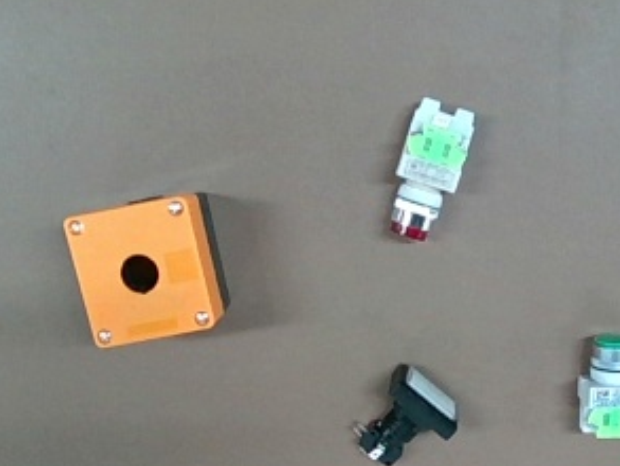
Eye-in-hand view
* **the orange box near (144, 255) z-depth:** 46 cm
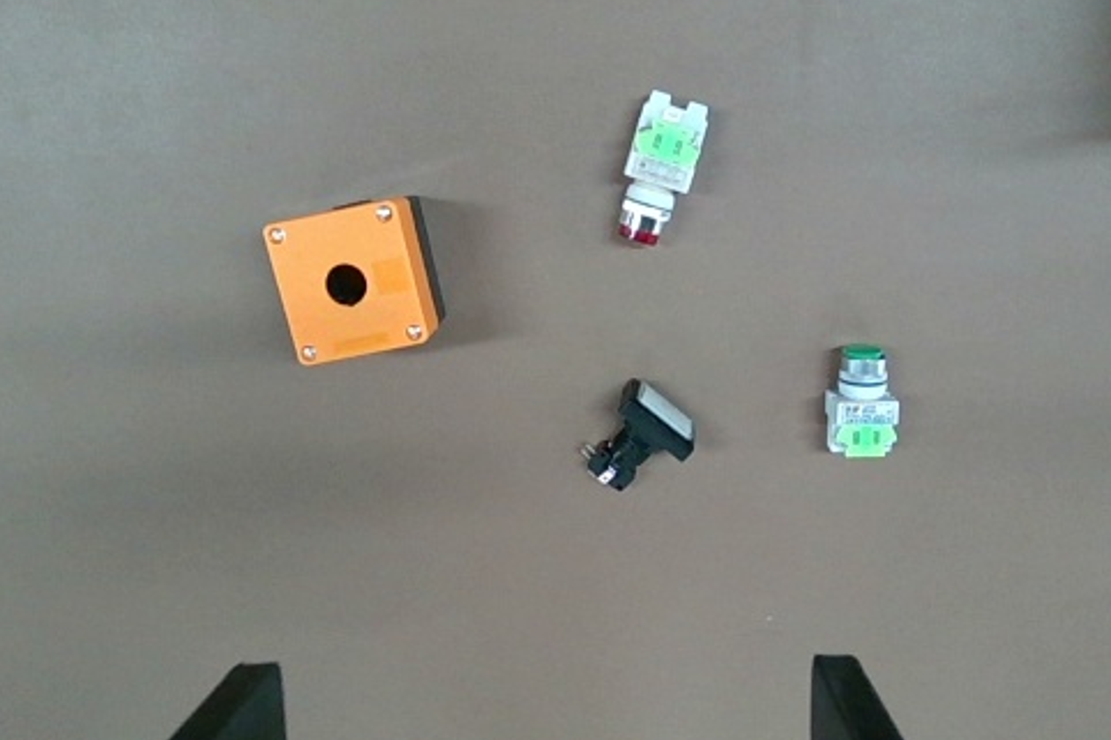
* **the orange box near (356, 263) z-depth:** 47 cm
